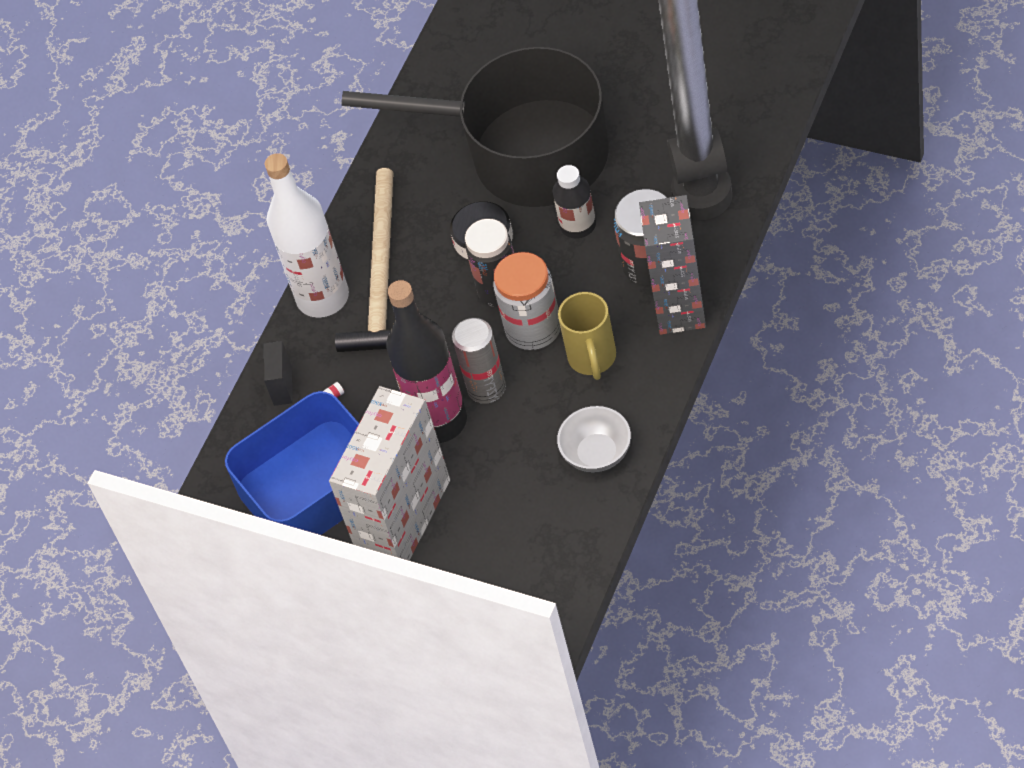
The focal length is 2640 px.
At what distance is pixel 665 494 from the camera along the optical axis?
4.223 metres

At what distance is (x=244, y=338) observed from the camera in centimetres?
451.4

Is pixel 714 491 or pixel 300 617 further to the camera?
pixel 714 491

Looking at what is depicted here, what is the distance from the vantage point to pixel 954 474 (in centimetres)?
416.8

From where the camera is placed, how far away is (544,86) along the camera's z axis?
3.803 m

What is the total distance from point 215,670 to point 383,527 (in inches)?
19.49

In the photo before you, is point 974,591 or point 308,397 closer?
point 308,397

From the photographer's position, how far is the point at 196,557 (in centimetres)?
338.4

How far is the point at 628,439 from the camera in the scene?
11.312 ft

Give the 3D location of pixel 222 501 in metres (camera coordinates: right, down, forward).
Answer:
(-0.387, 0.157, 3.529)

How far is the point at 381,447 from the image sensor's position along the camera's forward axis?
330.3cm

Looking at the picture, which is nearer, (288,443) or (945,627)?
(288,443)

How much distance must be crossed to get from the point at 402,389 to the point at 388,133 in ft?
1.781

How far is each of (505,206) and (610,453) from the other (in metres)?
0.451

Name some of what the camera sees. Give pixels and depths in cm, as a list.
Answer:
- bottle [573, 203]: 362.1 cm

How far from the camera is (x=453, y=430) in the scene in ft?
11.544

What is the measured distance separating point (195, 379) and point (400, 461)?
1.239 meters

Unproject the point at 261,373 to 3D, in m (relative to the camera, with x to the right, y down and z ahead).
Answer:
(-0.345, -0.014, 3.636)
